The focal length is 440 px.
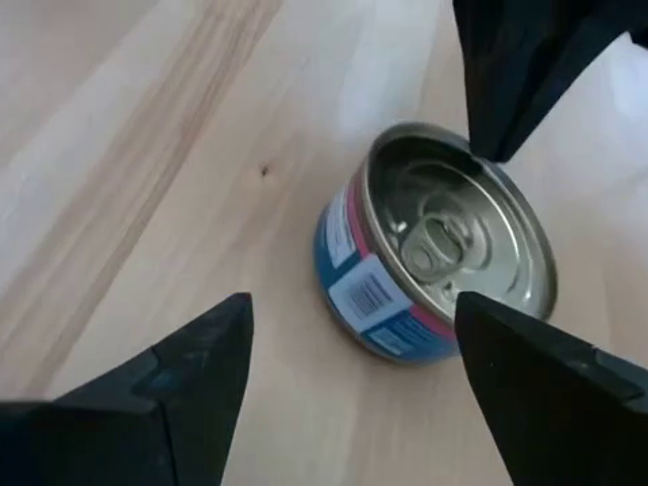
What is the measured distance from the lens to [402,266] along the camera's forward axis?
0.463 feet

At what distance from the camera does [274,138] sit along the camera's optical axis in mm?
198

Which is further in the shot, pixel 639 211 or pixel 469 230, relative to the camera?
pixel 639 211

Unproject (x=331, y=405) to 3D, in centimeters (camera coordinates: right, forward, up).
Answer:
(0.3, 15.8, -5.8)

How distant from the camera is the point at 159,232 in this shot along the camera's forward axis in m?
0.15

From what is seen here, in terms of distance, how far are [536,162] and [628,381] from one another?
10.17 inches

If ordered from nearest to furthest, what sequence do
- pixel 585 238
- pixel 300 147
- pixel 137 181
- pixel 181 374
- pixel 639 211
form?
1. pixel 181 374
2. pixel 137 181
3. pixel 300 147
4. pixel 585 238
5. pixel 639 211

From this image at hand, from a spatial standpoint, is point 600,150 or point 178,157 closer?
point 178,157

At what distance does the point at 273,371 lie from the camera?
0.502 feet

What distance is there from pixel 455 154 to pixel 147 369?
14.8cm

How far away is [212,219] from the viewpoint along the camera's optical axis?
0.17 metres

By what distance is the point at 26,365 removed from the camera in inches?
4.76

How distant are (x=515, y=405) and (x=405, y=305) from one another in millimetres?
62

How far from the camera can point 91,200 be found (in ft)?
0.49

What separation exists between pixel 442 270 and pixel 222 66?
0.14 metres

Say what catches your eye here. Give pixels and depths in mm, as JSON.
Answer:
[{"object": "can", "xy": [434, 263], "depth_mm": 151}]

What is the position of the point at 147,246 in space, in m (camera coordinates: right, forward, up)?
(-0.061, 0.151, -0.001)

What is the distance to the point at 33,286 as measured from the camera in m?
0.13
